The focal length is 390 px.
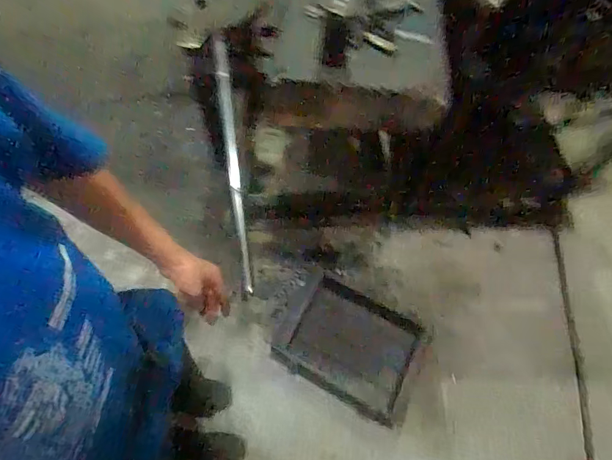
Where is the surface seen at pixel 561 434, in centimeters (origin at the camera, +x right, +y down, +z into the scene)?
(76.6, 61.1, 116.1)

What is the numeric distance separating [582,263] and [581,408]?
2.031 feet

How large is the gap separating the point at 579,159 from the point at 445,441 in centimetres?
98.9

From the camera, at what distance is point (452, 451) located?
118.2cm

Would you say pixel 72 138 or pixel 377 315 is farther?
pixel 377 315

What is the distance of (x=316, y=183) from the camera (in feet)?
4.97

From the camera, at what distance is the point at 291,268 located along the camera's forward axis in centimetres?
139.7

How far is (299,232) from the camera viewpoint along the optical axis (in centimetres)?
151.5

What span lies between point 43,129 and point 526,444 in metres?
1.43

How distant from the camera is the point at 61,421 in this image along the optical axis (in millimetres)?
271

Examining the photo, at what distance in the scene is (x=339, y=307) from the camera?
133.7 cm

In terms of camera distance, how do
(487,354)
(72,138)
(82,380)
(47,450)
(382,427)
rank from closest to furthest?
(47,450)
(82,380)
(72,138)
(382,427)
(487,354)

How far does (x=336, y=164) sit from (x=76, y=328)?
1.27 meters

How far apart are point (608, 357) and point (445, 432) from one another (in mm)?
752

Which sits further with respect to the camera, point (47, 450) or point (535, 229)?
point (535, 229)

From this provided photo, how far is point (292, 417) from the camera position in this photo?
48.88 inches

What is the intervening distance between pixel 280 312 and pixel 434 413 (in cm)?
59.2

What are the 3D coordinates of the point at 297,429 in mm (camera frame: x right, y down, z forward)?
(-26, 629, 1226)

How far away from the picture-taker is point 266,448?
121.6cm

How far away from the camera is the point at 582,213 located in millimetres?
1601

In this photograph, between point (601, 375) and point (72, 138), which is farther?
point (601, 375)

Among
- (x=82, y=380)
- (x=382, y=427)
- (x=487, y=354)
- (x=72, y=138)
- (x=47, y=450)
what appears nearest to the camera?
(x=47, y=450)

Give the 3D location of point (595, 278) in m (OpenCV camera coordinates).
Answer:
(1.137, 0.191, 1.523)
